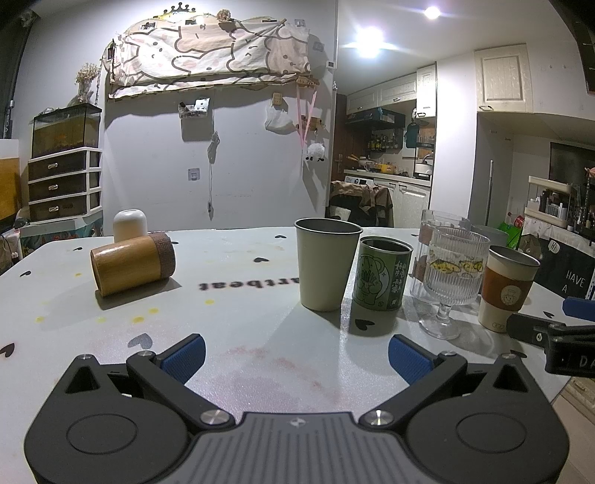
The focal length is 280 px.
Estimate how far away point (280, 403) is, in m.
0.200
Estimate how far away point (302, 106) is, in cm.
115.2
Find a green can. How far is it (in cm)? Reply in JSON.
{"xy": [385, 257], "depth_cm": 32.6}
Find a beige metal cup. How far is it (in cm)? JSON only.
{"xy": [327, 242], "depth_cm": 29.8}
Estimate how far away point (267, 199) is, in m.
1.288
